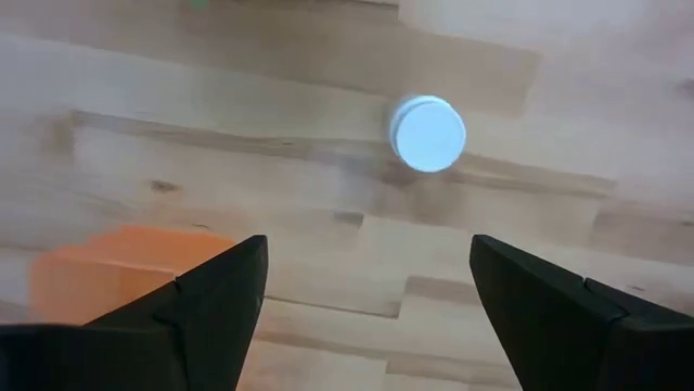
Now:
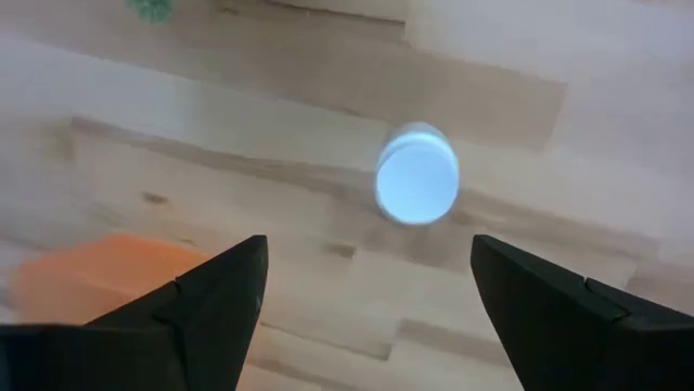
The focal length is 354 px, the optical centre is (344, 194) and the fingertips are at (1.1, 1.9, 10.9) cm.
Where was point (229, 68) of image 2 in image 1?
[234, 54]
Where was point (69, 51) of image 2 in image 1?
[67, 44]
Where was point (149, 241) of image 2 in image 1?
[159, 230]
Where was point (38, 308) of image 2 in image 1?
[59, 300]
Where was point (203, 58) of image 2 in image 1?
[207, 45]
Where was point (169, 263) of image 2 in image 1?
[184, 249]
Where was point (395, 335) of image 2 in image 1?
[403, 293]
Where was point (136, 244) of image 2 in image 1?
[147, 234]
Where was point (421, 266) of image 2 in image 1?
[424, 226]
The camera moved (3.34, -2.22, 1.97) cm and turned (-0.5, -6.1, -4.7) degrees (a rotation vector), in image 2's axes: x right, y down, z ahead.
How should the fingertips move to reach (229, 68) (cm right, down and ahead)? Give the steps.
In image 1: (234, 54)
Lens distortion: small
Corrected for the turn = (234, 54) rotated by (0.5, 6.1, 4.7) degrees = (285, 47)
Disparity in x = 285 − 229 = 56 px
Pixels from centre = 285 − 344 = -59 px
Depth = (focal length × move right − pixels from centre × move ahead) ÷ disparity = (354 × 3.34 − (-59) × 1.97) ÷ 56 = (1182.36 − (-116.23)) ÷ 56 = 1298.59 ÷ 56 = 23.2 cm
Right of the camera = (x − centre x) × depth ÷ focal length = (229 − 344) × 23.2 ÷ 354 = -7.5 cm
Down from the camera = (y − centre y) × depth ÷ focal length = (68 − 194) × 23.2 ÷ 354 = -8.3 cm
From the fingertips = (right, down, depth) − fingertips = (-7.5, -8.3, 23.2) − (1.1, 1.9, 10.9) = (-8.6, -10.2, 12.3) cm
Between the fingers? no
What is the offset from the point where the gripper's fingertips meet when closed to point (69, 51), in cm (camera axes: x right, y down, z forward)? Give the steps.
In image 1: (67, 44)
Lens distortion: small
Corrected for the turn = (67, 44) rotated by (0.5, 6.1, 4.7) degrees = (134, 32)
Disparity in x = 134 − 69 = 65 px
Pixels from centre = 134 − 344 = -210 px
Depth = (focal length × move right − pixels from centre × move ahead) ÷ disparity = (354 × 3.34 − (-210) × 1.97) ÷ 65 = (1182.36 − (-413.7)) ÷ 65 = 1596.06 ÷ 65 = 24.6 cm
Right of the camera ≈ -19.4 cm
Down from the camera ≈ -10.1 cm
From the fingertips = (right, down, depth) − fingertips = (-19.4, -10.1, 24.6) − (1.1, 1.9, 10.9) = (-20.5, -12.0, 13.7) cm
Between the fingers? no
